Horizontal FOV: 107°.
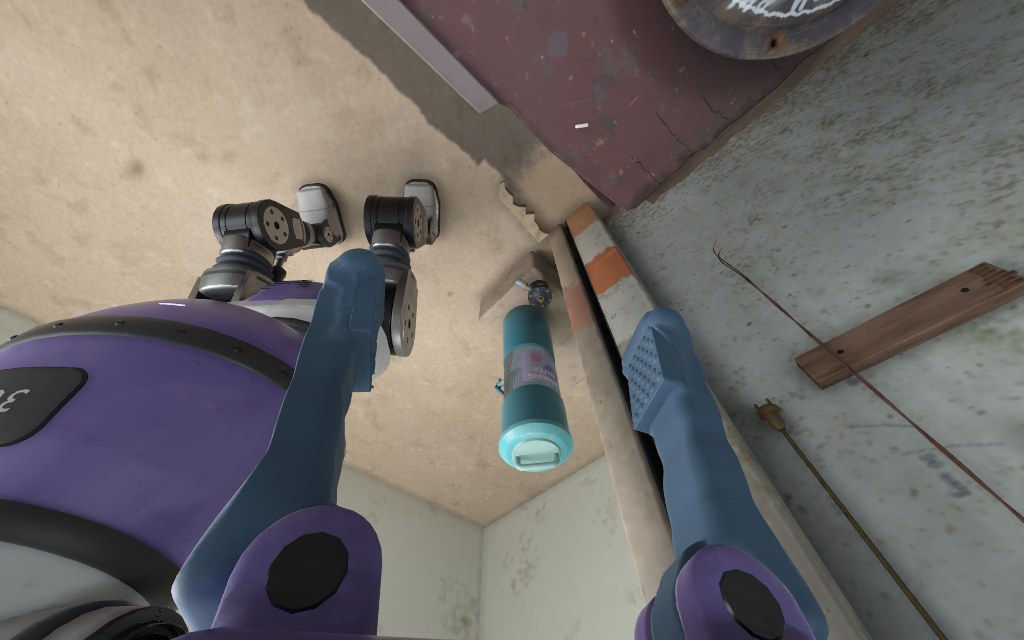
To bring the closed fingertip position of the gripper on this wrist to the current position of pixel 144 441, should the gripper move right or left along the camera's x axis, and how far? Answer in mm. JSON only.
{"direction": "left", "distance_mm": 327}

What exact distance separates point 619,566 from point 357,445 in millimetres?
1326

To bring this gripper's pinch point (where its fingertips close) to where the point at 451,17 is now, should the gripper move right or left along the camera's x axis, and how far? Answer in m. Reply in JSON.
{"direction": "left", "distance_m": 0.050}

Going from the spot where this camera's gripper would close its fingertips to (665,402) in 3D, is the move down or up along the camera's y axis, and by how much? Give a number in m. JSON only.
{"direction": "down", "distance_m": 0.025}

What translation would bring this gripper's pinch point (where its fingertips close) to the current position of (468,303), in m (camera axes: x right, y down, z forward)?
(-0.168, -0.061, 1.320)

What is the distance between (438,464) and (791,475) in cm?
179.7

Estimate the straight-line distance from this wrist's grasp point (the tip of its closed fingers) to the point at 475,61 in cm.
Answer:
29.1

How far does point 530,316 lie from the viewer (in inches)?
48.23

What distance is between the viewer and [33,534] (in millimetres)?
278

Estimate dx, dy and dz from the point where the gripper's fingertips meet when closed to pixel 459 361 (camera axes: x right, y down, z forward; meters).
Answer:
(-0.224, 0.179, 1.477)

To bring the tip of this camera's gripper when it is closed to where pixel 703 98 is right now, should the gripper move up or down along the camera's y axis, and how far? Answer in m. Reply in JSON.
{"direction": "up", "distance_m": 0.198}

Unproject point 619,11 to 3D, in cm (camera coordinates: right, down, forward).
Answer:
(8.7, -25.0, 30.7)

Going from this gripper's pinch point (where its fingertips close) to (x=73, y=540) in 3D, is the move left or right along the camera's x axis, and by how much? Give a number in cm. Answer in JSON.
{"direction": "left", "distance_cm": 33.5}

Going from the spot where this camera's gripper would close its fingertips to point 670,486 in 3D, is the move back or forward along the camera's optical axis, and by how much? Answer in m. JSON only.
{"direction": "back", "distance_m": 0.044}

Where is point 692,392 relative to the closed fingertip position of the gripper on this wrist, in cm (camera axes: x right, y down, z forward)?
(4.9, 2.2, -3.3)

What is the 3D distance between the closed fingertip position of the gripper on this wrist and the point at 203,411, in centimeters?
39.8

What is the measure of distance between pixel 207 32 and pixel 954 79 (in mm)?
1642

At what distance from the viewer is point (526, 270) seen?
4.086ft

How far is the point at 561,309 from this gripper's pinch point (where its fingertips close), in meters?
1.177

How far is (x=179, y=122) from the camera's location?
1.104m
